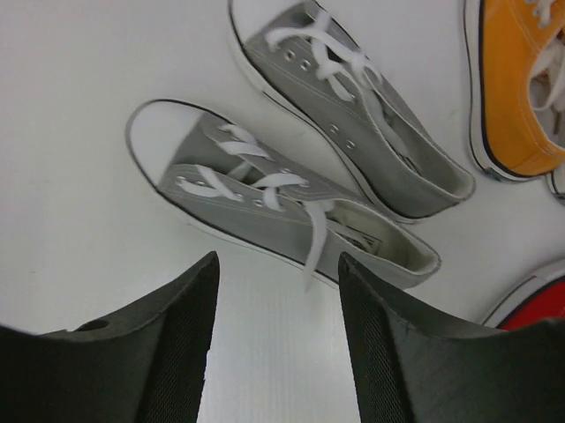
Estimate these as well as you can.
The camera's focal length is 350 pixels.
### Does going left move the gripper toward the red shoe seen at (534, 300)?
no

### How should the gripper move laterally to line up with the orange shoe seen at (515, 48): to the right or to the left?
right

### Which is it in the photo: is the orange shoe seen at (515, 48) up or down from the red shoe seen at (534, 300)?
up

